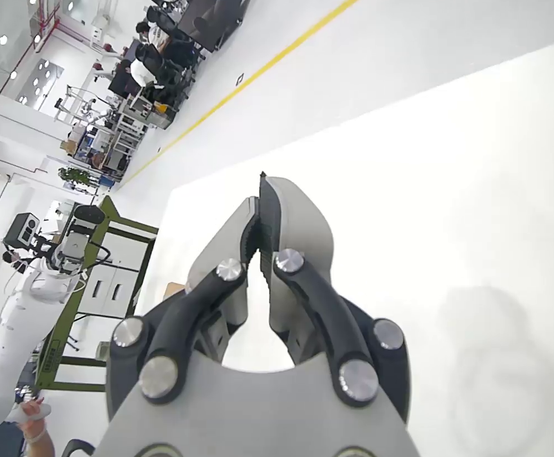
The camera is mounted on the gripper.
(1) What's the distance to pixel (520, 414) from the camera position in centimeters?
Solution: 17 centimeters
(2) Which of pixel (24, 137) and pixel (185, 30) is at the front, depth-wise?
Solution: pixel (185, 30)
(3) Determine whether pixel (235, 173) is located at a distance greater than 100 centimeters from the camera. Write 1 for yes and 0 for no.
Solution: 0
